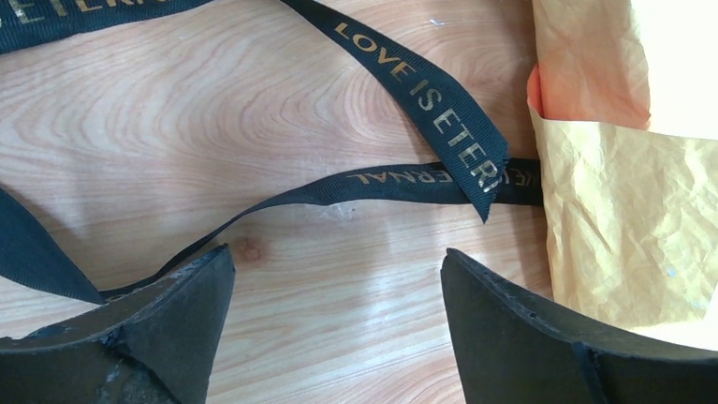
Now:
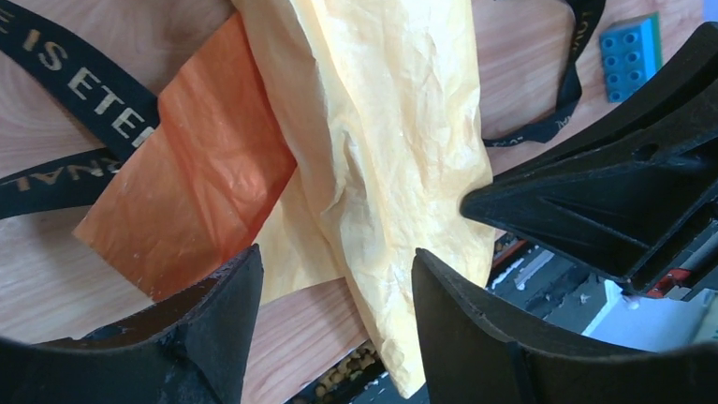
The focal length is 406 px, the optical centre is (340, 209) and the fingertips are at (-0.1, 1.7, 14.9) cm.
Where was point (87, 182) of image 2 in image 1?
[405, 185]
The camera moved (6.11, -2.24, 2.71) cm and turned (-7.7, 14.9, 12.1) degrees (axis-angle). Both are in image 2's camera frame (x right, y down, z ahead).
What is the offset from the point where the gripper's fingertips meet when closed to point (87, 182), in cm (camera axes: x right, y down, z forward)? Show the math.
Same point in image 1: (405, 185)
Lens distortion: small
Corrected for the turn = (405, 185) rotated by (7.7, -14.9, -12.1) degrees = (287, 128)
Parallax in x = 287 - 87 = 200 px
Pixels from centre = 287 - 340 = -53 px
Depth = (focal length * move right - pixels from centre * move ahead) / parallax = (406 * 6.11 - (-53) * 2.71) / 200 = (2480.66 - (-143.63)) / 200 = 2624.29 / 200 = 13.1 cm
Right of the camera = (x - centre x) * depth / focal length = (87 - 340) * 13.1 / 406 = -8.2 cm
Down from the camera = (y - centre y) * depth / focal length = (182 - 209) * 13.1 / 406 = -0.9 cm
Offset = (right, down, depth) - fingertips = (-8.2, -0.9, 13.1) - (-0.1, 1.7, 14.9) = (-8.1, -2.6, -1.8) cm
If I closed now, would that point be between the fingertips? no
